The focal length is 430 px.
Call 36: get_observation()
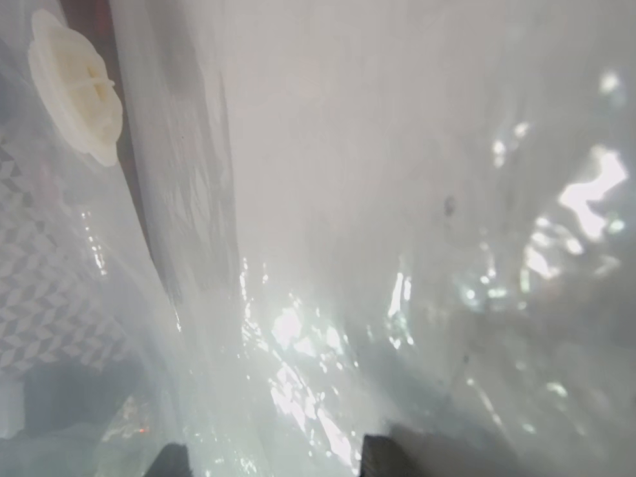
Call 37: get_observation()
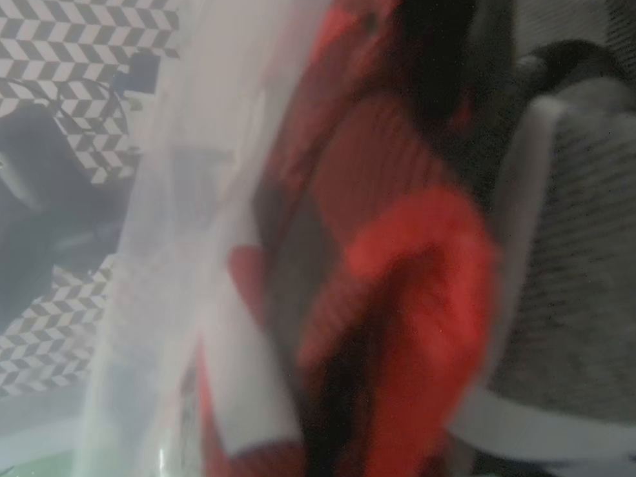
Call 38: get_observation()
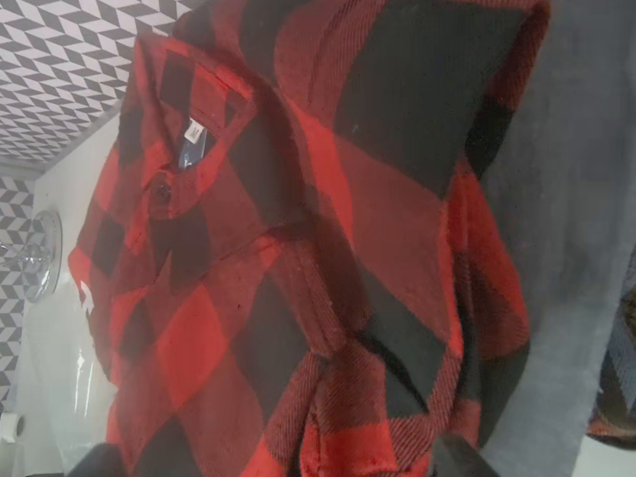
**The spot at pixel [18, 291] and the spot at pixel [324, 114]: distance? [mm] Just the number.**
832

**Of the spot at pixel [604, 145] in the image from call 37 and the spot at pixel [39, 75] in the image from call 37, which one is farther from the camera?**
spot at pixel [39, 75] in the image from call 37

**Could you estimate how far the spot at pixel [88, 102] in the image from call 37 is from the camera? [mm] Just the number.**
537

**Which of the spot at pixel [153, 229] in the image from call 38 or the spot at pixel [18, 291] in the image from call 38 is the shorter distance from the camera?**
spot at pixel [153, 229] in the image from call 38

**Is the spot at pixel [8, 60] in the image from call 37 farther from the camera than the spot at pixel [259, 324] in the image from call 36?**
Yes.

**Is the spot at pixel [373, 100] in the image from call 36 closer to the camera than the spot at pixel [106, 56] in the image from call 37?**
Yes.

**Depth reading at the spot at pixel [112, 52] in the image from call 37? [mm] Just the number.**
529

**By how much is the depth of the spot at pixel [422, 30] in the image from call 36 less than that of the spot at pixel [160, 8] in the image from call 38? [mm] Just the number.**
321

